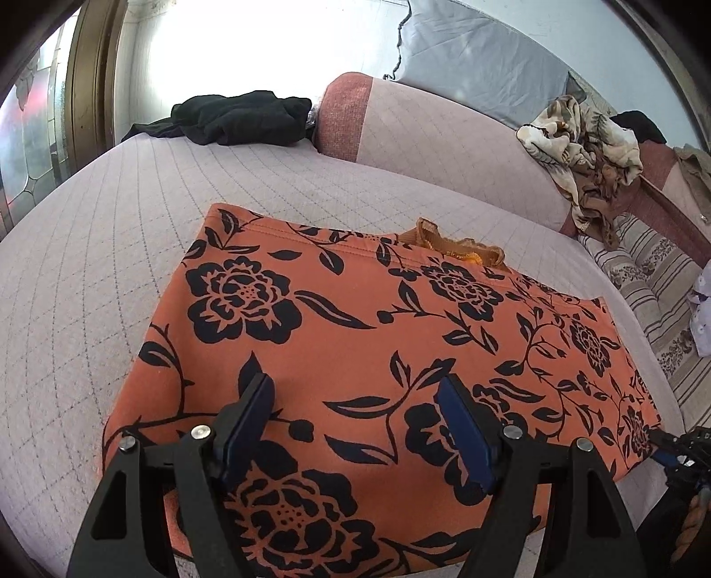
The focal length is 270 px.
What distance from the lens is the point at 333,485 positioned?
9.4 cm

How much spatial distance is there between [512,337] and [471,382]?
0.070 meters

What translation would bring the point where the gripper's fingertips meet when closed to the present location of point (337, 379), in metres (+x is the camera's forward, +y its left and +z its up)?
(0.002, 0.008, -0.003)

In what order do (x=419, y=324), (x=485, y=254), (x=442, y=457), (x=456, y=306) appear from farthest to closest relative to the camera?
(x=485, y=254) → (x=456, y=306) → (x=419, y=324) → (x=442, y=457)

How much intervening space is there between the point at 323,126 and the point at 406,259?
0.453 meters

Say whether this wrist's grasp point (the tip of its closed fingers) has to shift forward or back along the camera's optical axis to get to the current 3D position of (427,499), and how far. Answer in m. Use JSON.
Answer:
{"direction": "back", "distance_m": 0.036}

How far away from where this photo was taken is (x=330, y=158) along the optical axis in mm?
487

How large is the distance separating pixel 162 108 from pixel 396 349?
1117 mm

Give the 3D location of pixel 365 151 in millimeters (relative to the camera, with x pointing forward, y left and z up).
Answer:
(516, -24, 324)

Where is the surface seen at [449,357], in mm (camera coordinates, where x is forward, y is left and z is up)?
(161, -59, -33)

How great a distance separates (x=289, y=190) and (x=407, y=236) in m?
0.170

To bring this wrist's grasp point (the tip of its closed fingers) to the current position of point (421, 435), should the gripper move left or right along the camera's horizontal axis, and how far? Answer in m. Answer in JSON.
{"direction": "right", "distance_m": 0.032}

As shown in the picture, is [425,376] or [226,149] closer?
[425,376]

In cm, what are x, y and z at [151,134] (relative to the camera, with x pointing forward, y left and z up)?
(39.8, 46.1, 38.4)

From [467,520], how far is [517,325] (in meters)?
0.164

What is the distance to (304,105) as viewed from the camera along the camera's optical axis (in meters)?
0.461

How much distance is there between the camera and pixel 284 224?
0.213 m

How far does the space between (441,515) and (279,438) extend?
80 mm

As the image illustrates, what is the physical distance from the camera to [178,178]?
0.982 feet

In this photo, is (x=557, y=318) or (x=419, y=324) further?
(x=557, y=318)

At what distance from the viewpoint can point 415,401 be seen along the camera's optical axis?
0.133 meters

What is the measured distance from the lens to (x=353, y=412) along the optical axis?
122 mm

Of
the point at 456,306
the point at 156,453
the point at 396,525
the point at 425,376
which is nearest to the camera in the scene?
the point at 156,453

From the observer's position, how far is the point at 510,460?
58 millimetres

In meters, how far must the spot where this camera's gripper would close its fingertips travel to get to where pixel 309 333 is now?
0.035

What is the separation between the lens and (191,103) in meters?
0.386

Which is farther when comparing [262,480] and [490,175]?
[490,175]
